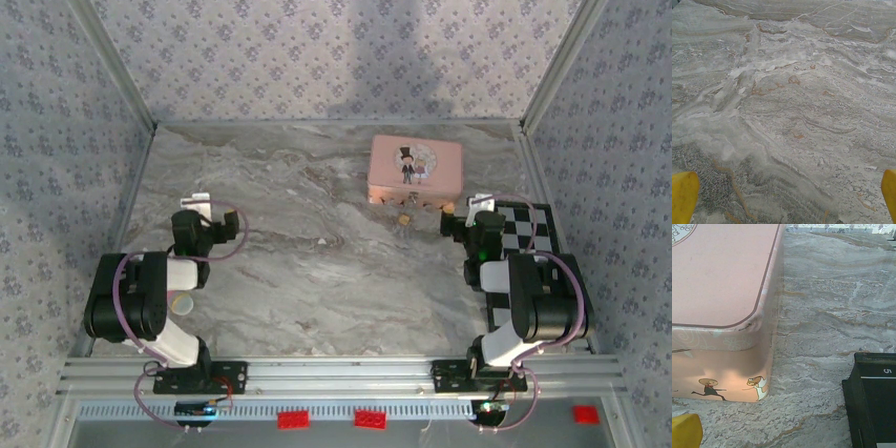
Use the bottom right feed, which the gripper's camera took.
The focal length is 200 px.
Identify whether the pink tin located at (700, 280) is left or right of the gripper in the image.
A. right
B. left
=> B
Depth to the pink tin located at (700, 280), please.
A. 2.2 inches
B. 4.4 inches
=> B
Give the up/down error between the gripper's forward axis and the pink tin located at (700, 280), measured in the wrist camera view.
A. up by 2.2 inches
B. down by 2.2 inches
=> A
